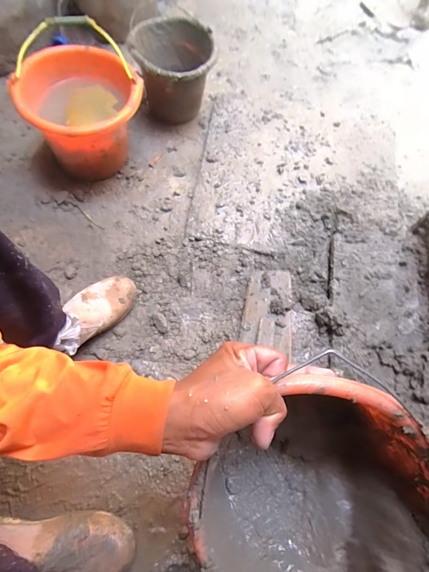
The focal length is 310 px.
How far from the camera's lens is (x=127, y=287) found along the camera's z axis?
0.628 meters

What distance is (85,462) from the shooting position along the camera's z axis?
1.648 feet

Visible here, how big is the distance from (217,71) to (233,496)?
1159 millimetres

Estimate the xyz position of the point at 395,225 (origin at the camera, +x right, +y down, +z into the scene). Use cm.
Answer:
(39.1, -12.9, 71.9)

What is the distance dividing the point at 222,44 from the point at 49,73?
65.0 centimetres

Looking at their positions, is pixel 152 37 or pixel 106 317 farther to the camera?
pixel 152 37

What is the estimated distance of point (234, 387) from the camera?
0.216m

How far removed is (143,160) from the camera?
86.9 cm

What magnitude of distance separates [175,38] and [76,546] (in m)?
1.157

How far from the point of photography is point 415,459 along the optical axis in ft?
0.925

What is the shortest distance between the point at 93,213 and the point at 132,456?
57.1 cm

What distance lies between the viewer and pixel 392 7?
122.6 cm

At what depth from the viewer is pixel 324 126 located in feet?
3.108

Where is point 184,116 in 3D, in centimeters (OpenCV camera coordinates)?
(-9.7, -51.1, 96.6)

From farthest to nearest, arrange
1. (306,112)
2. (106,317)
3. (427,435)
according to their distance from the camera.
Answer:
(306,112)
(106,317)
(427,435)

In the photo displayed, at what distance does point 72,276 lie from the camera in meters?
0.667

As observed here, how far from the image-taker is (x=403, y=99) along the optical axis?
106.4cm

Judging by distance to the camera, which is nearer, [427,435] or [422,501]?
[427,435]

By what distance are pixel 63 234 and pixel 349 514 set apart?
741mm

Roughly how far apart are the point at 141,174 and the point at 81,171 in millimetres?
156

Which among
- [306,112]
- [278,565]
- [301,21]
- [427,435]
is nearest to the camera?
[427,435]

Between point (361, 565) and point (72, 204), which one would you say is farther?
point (72, 204)

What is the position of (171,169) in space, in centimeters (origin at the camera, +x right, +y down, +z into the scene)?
(-12.3, -31.9, 86.7)
